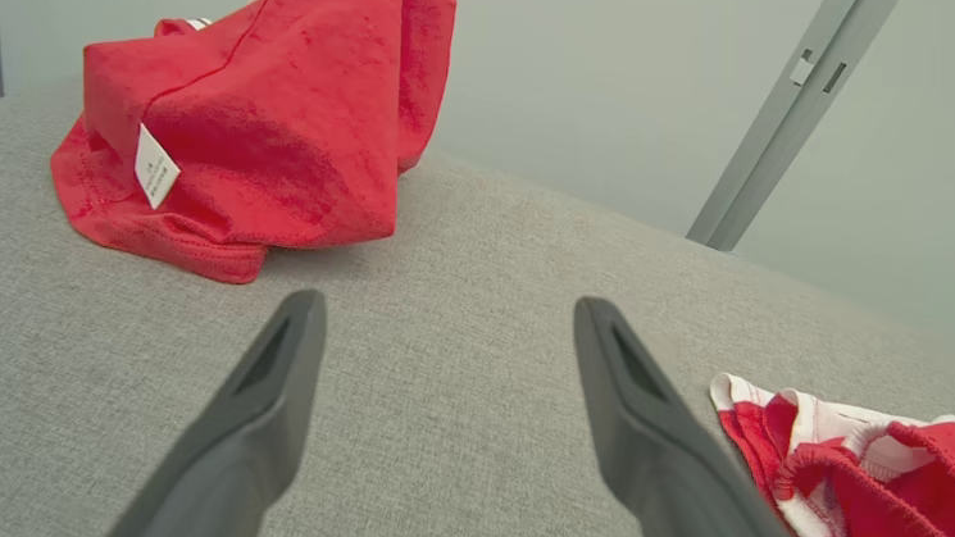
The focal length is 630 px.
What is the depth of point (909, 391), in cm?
35.8
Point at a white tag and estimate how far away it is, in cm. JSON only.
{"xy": [158, 167], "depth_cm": 26.3}
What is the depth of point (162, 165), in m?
0.262
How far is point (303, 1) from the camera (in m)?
0.283
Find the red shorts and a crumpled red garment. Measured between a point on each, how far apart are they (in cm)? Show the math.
Red shorts: pixel (905, 532), depth ≈ 21.4 cm
Crumpled red garment: pixel (264, 110), depth ≈ 26.3 cm
Offset in the image plane ≈ 28.7 cm
Depth offset = 26.3 - 21.4 = 4.9 cm
Straight-line distance = sqrt(offset in the image plane^2 + depth offset^2) = sqrt(28.7^2 + 4.9^2) = 29.1 cm
